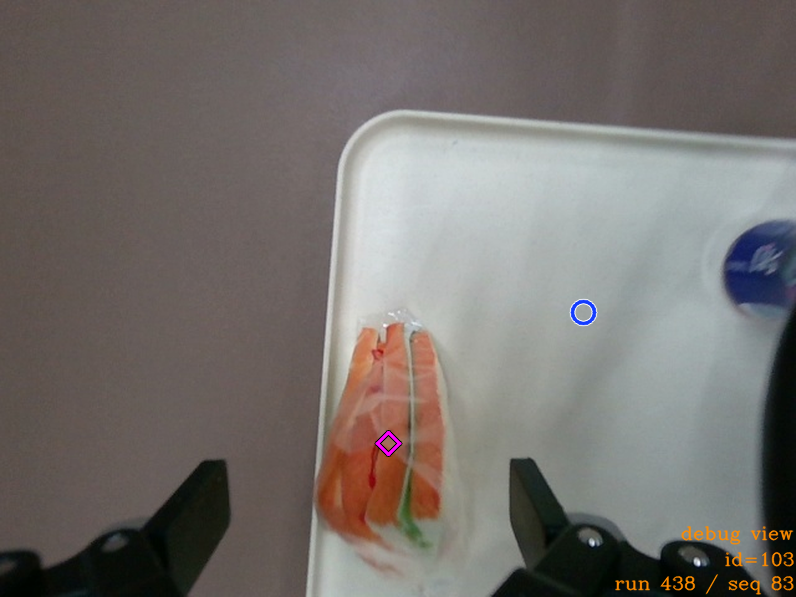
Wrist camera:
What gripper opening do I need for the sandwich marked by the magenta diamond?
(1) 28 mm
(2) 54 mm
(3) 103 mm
(2)
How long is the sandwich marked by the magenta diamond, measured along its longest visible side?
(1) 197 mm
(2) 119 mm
(2)
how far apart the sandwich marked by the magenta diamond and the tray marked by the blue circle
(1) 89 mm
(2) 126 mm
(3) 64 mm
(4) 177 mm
(2)
